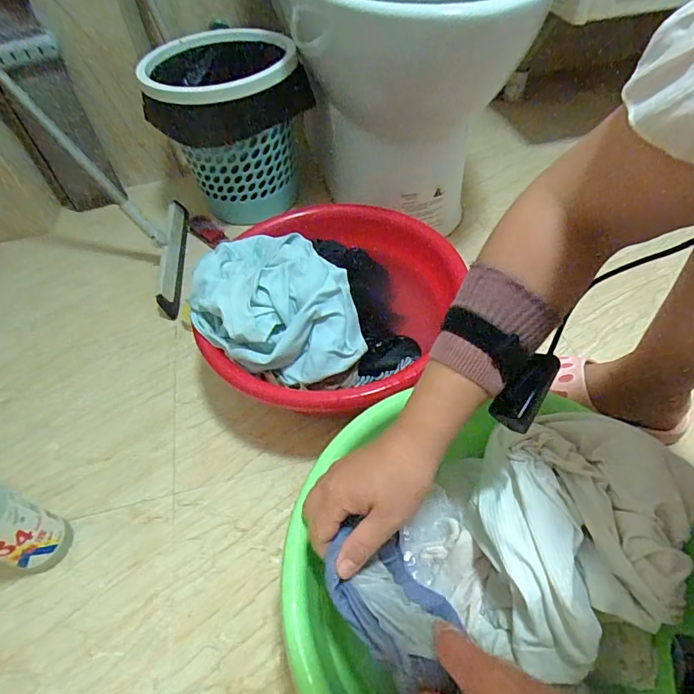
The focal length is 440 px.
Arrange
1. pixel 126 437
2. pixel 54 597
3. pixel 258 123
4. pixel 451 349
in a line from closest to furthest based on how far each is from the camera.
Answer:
pixel 451 349
pixel 54 597
pixel 126 437
pixel 258 123

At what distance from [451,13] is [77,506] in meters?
0.724

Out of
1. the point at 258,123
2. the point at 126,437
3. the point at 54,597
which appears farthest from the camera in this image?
the point at 258,123

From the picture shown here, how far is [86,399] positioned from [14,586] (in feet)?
0.824

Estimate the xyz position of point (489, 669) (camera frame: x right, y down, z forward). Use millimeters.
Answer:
(92, 207, 282)

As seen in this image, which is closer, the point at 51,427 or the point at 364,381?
the point at 364,381

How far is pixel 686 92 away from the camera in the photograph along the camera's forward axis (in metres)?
0.209

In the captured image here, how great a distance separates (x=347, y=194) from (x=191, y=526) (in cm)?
68.7

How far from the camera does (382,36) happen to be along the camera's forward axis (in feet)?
1.699

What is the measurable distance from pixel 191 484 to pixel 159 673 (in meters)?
0.196

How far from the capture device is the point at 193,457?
0.591 m

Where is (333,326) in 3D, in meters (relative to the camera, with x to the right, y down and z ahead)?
(-0.016, -0.024, 0.523)

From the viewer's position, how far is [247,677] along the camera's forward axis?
0.439 meters

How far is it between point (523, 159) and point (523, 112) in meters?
0.095

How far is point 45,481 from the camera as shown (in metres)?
0.579

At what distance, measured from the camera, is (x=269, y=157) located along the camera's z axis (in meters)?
0.786

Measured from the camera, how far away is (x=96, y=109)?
892mm

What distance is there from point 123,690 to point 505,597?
386mm

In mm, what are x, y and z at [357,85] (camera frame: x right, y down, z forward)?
(15, -382, 642)

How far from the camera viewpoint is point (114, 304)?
77.5 cm

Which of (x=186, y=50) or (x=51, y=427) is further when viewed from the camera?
(x=186, y=50)

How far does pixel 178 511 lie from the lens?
0.543 m
